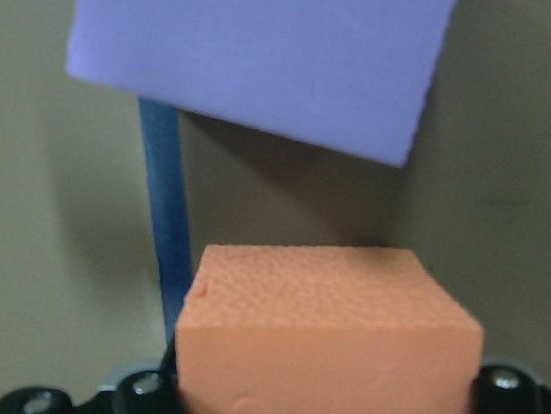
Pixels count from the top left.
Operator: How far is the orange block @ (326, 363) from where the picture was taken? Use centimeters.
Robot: Around 10.5 centimeters.
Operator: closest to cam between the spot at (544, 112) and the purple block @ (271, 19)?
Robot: the purple block @ (271, 19)
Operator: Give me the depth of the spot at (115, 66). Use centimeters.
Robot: Estimated at 9.2 centimeters.
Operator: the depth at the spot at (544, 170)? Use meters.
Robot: Roughly 0.162 meters from the viewpoint.
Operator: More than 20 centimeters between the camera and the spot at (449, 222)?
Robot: Nope.
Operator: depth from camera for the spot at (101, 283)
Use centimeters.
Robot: Looks like 16.8 centimeters.
